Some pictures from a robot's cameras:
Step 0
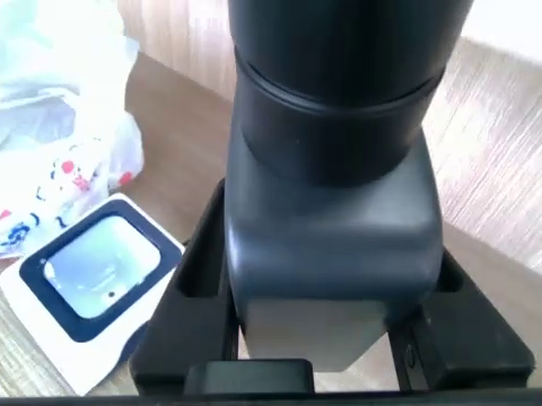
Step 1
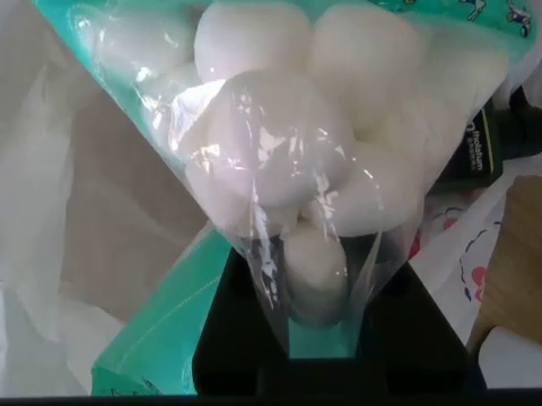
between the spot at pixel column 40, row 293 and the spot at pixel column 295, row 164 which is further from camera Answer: spot at pixel column 40, row 293
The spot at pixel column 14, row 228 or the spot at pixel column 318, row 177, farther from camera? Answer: spot at pixel column 14, row 228
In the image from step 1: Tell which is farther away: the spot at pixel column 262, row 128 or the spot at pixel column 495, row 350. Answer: spot at pixel column 495, row 350
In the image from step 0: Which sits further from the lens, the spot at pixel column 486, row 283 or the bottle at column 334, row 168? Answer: spot at pixel column 486, row 283
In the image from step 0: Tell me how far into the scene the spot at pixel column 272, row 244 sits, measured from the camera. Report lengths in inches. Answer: 2.6
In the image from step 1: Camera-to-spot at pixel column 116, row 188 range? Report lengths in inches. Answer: 8.0
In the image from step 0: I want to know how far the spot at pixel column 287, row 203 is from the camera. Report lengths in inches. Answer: 2.6
